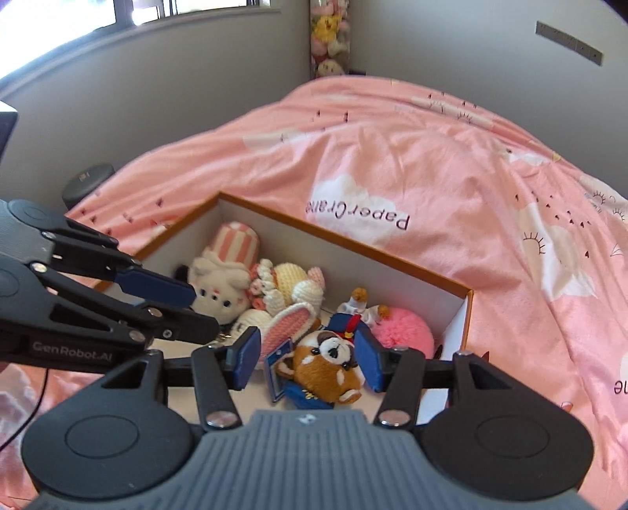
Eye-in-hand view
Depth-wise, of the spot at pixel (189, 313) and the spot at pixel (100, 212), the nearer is the spot at pixel (189, 313).
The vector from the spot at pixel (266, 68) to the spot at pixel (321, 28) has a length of 18.9 inches.
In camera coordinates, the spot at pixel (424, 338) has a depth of 10.1 inches.
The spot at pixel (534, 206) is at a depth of 15.3 inches.
